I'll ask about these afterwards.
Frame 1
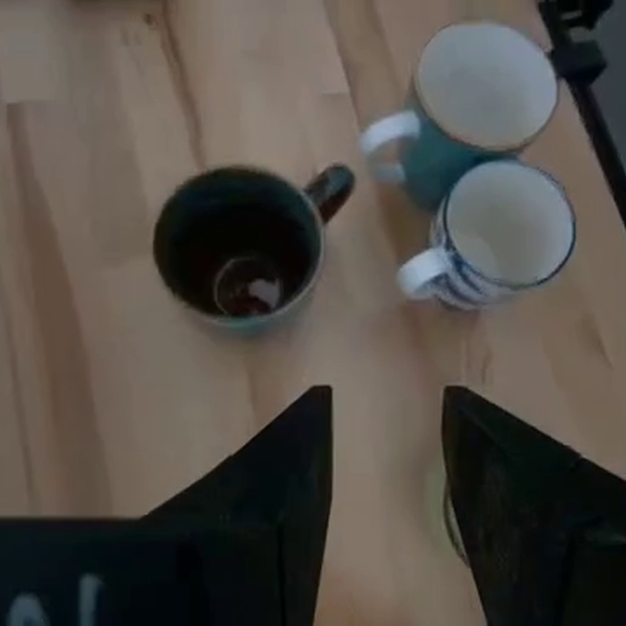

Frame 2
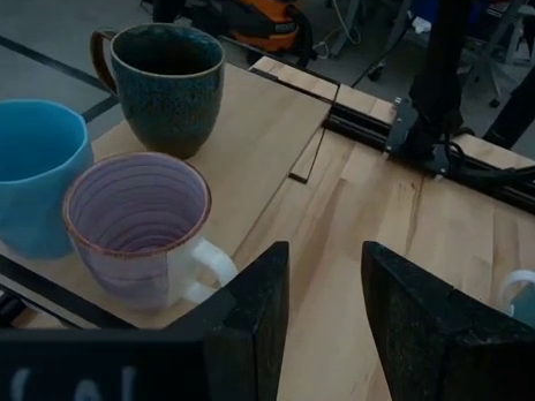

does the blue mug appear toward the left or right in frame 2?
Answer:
Left
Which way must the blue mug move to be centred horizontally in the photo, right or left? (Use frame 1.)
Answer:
Left
